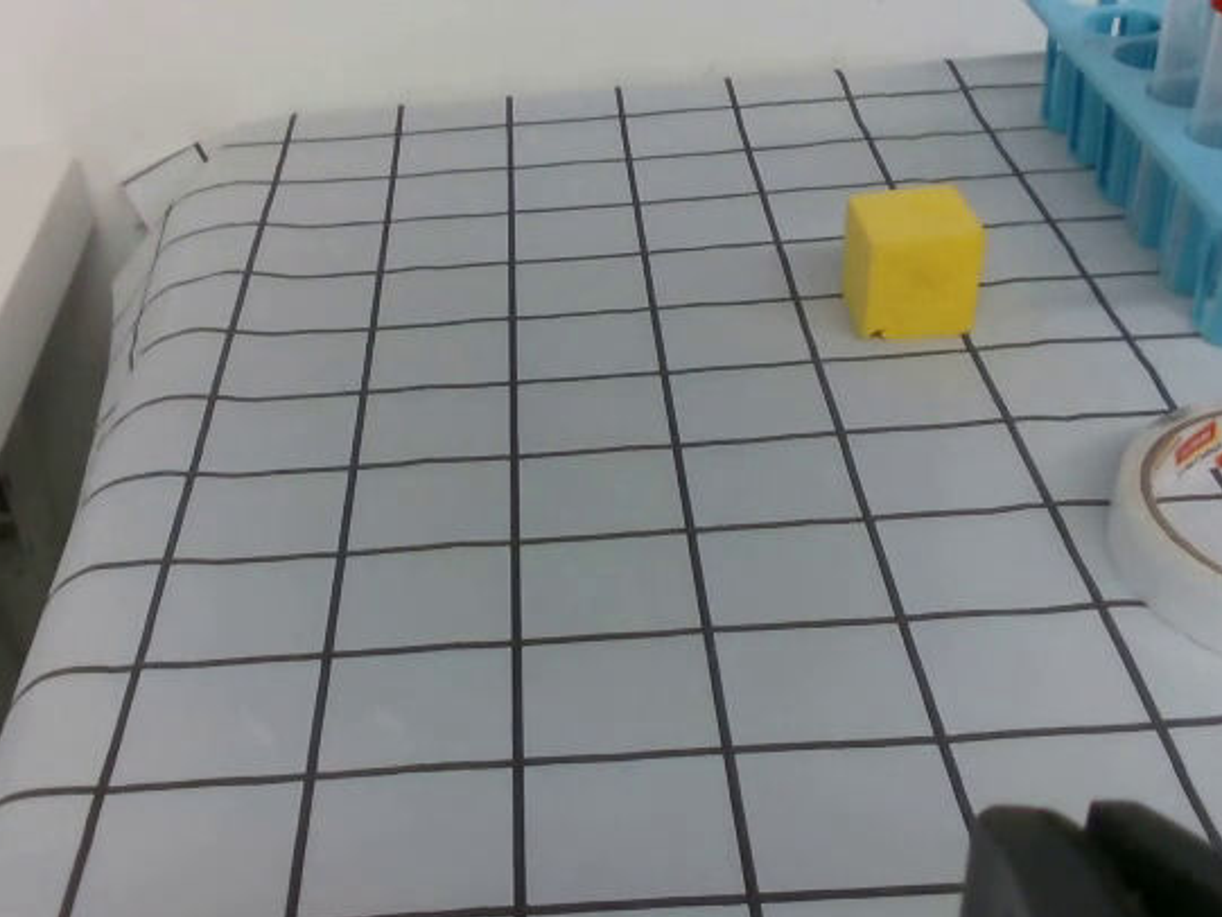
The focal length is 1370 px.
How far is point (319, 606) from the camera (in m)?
0.380
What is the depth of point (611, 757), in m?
0.330
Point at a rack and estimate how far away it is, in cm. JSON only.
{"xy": [1153, 136], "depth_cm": 46.4}
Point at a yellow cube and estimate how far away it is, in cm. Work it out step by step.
Location: (915, 258)
Endpoints: (913, 188), (913, 339)
Span in the image = 339 − 188 = 151 px
Physical span ≈ 5.0 cm
Depth = focal length × physical span / span in the image = 1370 × 5.0 / 151 = 45.4 cm
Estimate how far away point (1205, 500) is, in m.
0.392
